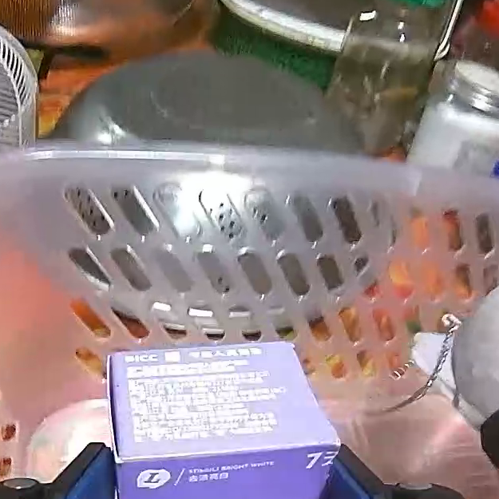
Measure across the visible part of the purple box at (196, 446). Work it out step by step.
True span ≈ 5.0 cm
Opposite edges: (115, 453), (336, 434)
Span in the image = sqrt((336 - 115)^2 + (453 - 434)^2) = 222 px
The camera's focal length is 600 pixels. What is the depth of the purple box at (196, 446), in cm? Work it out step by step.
Distance from the camera = focal length * true span / span in the image = 600 * 5.0 / 222 = 13.5 cm
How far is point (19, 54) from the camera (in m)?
0.326
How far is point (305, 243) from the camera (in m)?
0.229
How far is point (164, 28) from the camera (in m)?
0.541
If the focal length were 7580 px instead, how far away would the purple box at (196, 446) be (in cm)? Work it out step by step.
Distance from the camera = focal length * true span / span in the image = 7580 * 5.0 / 222 = 170.7 cm
